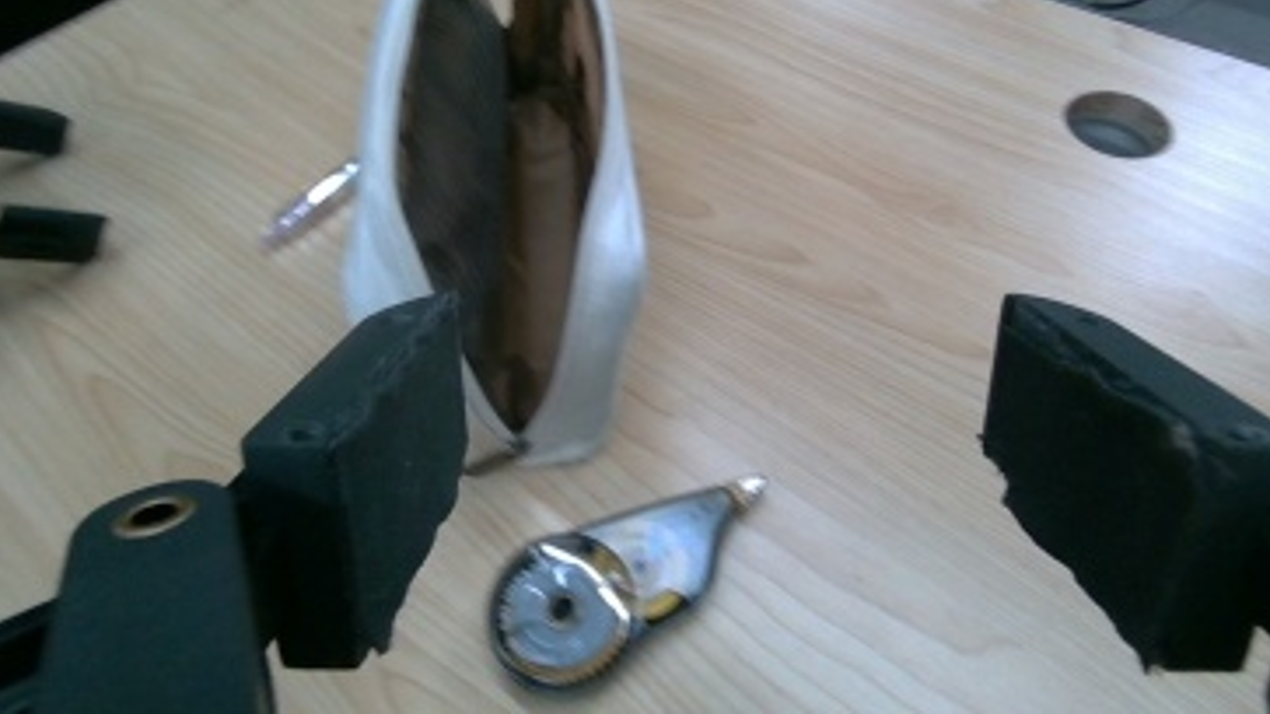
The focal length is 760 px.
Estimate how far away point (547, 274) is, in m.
0.329
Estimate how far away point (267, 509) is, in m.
0.065
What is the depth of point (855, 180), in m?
0.361
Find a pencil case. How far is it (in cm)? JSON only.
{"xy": [498, 190], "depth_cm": 29.0}
